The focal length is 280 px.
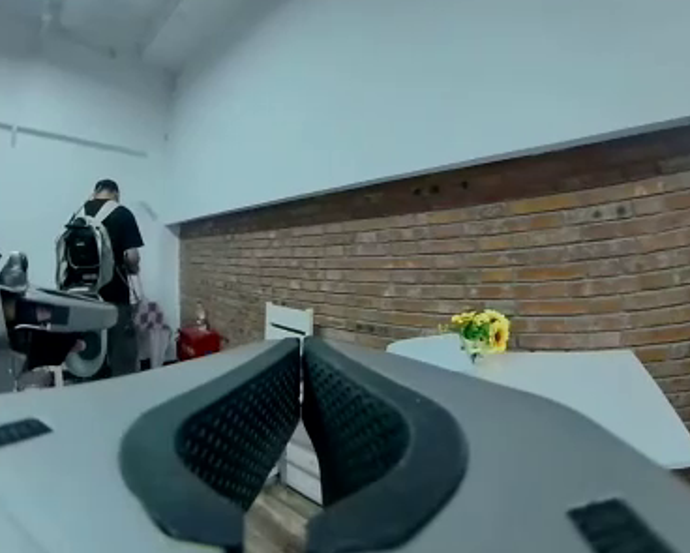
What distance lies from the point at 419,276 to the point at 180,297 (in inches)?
87.91

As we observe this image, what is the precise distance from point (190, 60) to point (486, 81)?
276.7 cm

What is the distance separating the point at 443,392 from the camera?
83mm

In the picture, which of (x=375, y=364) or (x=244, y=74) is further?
(x=244, y=74)

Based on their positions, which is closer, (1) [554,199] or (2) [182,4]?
(1) [554,199]

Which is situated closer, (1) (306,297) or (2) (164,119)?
(1) (306,297)

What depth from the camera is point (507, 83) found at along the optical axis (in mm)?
750

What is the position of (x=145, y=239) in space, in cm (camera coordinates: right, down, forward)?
(-183.7, -27.1, 222.5)

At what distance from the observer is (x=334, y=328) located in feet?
4.678

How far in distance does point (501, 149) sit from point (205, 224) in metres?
2.110

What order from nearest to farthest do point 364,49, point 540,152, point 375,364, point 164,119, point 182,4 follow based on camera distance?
1. point 375,364
2. point 540,152
3. point 364,49
4. point 182,4
5. point 164,119

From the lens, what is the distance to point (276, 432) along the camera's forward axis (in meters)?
0.102

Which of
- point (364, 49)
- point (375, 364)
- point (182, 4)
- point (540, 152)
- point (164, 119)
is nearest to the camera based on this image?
point (375, 364)

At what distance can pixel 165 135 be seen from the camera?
2.255 meters

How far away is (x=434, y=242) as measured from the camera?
1116 millimetres

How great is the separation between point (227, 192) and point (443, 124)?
1.352 m

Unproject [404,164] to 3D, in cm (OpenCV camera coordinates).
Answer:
(23.1, -41.1, 100.1)

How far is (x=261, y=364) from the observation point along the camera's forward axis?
0.096 m

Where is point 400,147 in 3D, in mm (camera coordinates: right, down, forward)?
(222, -480, 998)

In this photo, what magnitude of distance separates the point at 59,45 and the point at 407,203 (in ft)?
10.845

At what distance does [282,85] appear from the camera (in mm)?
1309

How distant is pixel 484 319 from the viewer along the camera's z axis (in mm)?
928

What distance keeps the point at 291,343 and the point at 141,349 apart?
2356 mm
